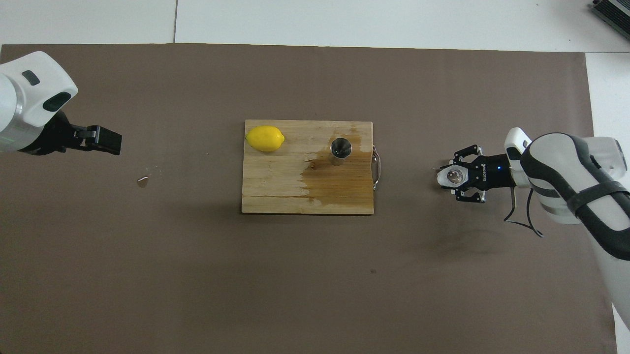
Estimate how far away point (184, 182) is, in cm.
87.3
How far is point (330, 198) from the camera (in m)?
0.857
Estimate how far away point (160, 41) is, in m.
0.932
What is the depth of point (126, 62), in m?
0.926
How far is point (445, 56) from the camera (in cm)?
93.2
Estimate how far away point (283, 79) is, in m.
0.923
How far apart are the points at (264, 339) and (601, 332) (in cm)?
83.3
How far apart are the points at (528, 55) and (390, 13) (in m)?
0.401
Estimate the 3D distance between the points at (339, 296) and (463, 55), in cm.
72.9
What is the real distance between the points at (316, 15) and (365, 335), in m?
0.860
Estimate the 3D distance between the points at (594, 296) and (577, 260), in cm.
9.7
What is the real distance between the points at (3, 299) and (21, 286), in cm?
5.2
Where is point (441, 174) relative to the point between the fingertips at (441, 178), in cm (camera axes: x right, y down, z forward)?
-0.3, -1.0, -0.4
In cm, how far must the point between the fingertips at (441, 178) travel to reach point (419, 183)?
5.7
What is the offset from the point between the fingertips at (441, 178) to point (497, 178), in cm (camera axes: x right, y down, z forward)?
7.3, 0.1, -13.1
